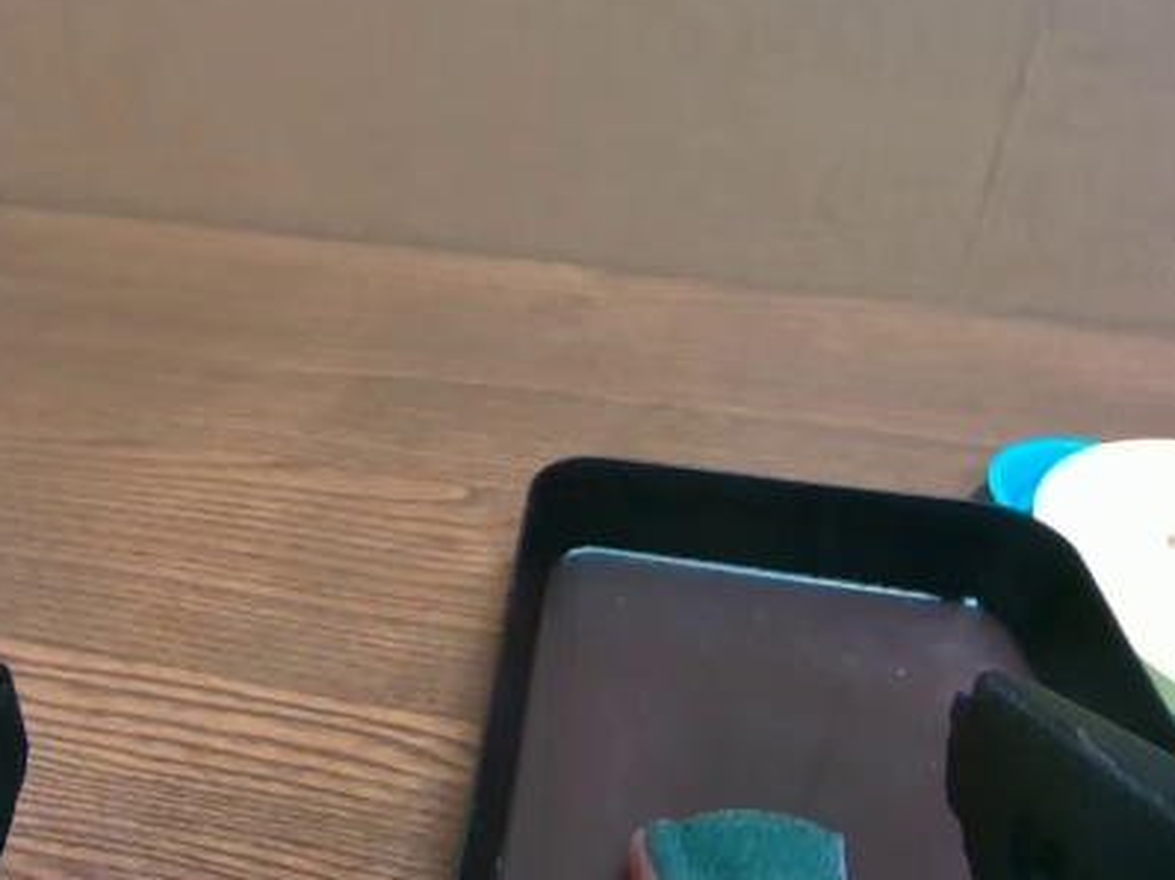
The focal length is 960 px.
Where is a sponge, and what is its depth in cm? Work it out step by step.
Location: (727, 857)
Endpoints: (630, 856), (842, 856)
Span in the image = 842 − 630 = 212 px
True span ≈ 5.3 cm
Distance = focal length × true span / span in the image = 960 × 5.3 / 212 = 24.0 cm
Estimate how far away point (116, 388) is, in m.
0.467
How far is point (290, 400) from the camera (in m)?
0.465
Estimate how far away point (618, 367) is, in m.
0.504
